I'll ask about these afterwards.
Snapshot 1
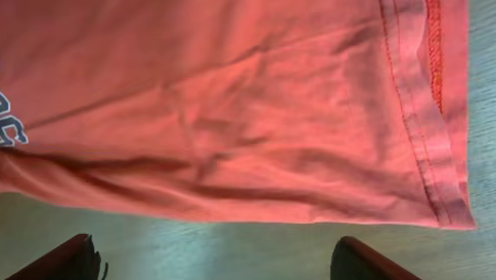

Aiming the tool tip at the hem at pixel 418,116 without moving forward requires one hundred sixteen millimetres right and zero millimetres up.
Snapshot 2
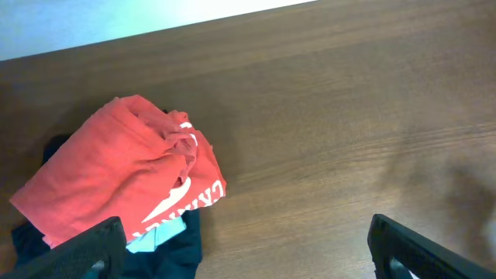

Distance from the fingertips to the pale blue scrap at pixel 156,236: three hundred sixty-six millimetres.
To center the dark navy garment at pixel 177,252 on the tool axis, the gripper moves one hundred thirteen millimetres left and two hundred fifty-eight millimetres down.
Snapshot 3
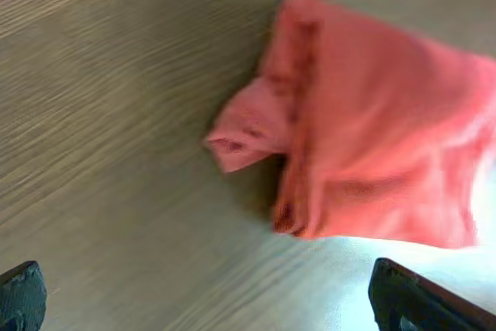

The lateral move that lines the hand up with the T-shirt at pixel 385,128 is one hundred thirty-seven millimetres right.
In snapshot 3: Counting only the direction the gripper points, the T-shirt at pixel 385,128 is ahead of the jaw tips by one hundred seventy-five millimetres.
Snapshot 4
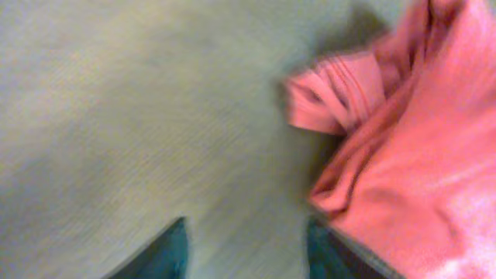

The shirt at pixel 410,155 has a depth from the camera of one hundred sixty-three millimetres.
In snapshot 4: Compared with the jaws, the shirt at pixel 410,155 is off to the right.
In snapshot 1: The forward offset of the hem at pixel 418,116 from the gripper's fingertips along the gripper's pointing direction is one hundred three millimetres.
